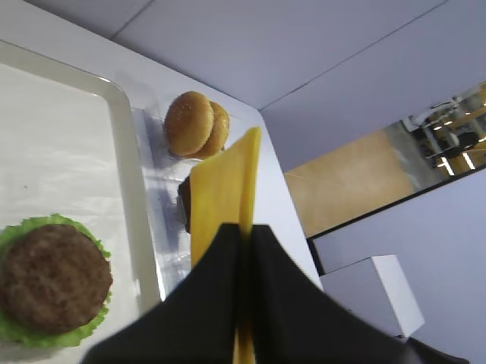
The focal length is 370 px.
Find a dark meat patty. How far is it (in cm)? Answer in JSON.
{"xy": [55, 272], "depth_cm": 30.3}
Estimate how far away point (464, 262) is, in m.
1.911
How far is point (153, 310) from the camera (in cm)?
7.0
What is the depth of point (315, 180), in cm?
333.2
